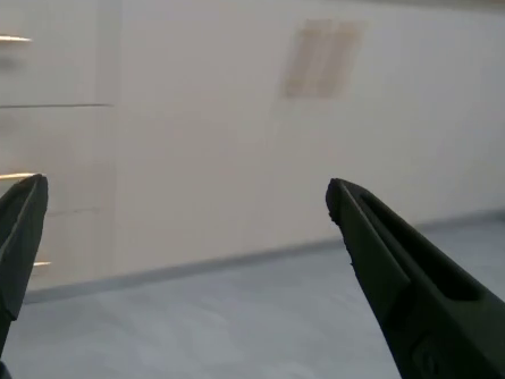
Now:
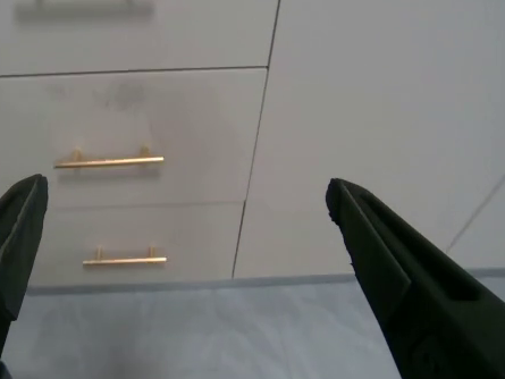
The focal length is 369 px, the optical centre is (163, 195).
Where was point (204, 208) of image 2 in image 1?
[70, 215]
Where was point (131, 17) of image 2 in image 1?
[1, 67]
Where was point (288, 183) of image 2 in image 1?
[133, 190]
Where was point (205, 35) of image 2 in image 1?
[58, 82]
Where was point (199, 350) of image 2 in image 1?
[76, 343]
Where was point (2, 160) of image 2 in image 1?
out of view
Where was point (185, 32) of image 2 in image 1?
[43, 79]
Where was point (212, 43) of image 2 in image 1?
[64, 87]
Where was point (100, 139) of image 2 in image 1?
out of view
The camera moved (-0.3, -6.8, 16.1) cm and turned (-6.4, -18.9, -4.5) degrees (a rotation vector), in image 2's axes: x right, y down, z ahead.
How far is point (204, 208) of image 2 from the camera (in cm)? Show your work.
In image 1: (70, 215)
Lens distortion: small
Without the rotation = (70, 215) rotated by (6.4, 18.9, 4.5) degrees = (194, 171)
Shift in y = 171 - 208 = -37 px
Pixels from centre = 171 - 195 = -24 px
Depth = (focal length · move down - pixels from centre · move ahead) / shift = (369 · (-6.8) - (-24) · 16.1) / (-37) = (-2509.2 - (-386.4)) / (-37) = -2122.8 / (-37) = 57.4 cm
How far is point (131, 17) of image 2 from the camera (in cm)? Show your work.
In image 1: (1, 67)
Lens distortion: small
Without the rotation = (1, 67) rotated by (6.4, 18.9, 4.5) degrees = (139, 24)
Shift in x = 139 - 131 = 8 px, too small to triangulate
Depth by eye ≈ 37.0 cm
